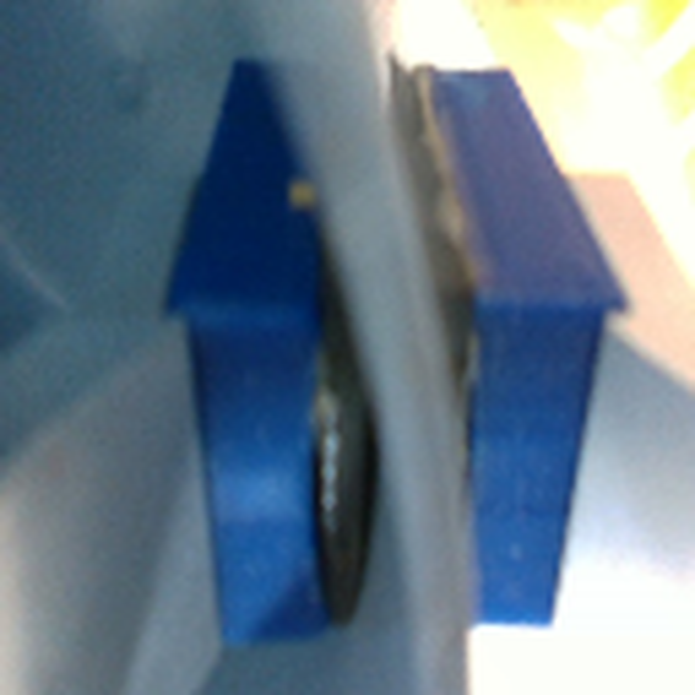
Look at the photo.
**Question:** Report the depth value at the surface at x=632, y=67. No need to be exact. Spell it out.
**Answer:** fifteen centimetres

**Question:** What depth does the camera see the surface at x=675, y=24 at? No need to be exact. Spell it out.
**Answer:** fifteen centimetres

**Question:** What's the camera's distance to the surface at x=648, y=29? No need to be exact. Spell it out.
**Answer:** fifteen centimetres

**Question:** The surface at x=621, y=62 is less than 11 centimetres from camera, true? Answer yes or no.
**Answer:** no

